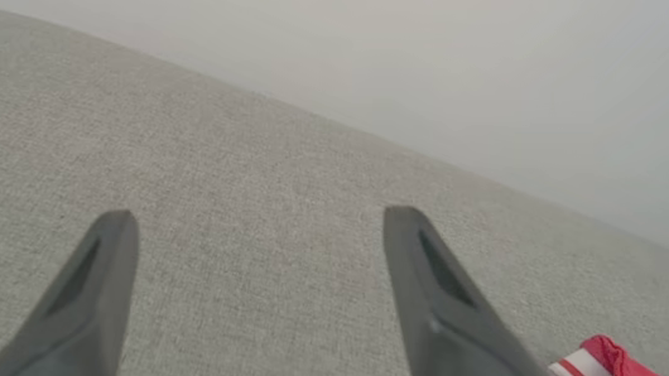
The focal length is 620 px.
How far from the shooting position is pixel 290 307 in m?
0.283

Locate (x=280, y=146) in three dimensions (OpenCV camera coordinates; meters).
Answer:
(-0.035, -0.026, 0.399)

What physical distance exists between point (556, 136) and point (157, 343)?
0.557 metres

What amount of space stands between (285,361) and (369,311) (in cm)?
5.5

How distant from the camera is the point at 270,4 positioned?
622 millimetres

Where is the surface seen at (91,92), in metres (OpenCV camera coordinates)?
(-0.154, -0.060, 0.379)

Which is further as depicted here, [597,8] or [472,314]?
[597,8]

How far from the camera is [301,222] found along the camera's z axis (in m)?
0.336

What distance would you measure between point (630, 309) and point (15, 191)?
0.346m

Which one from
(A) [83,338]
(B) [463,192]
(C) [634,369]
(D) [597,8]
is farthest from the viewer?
(D) [597,8]

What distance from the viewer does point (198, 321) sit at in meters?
0.259

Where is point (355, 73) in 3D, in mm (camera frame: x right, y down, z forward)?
(21, -122, 662)

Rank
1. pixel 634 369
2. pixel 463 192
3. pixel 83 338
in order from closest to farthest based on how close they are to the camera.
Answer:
1. pixel 83 338
2. pixel 634 369
3. pixel 463 192

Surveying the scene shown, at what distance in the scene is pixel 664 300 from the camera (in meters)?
0.417

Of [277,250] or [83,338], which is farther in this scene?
[277,250]

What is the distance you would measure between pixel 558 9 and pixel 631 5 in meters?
0.067

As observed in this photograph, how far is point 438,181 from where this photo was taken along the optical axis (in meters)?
0.442

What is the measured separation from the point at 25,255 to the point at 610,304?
1.045 ft

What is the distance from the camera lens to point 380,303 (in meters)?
0.307

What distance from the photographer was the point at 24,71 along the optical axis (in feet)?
1.238

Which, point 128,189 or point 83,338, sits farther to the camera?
point 128,189

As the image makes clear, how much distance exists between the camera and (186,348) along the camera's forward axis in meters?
0.248

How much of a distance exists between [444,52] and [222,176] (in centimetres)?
37.1
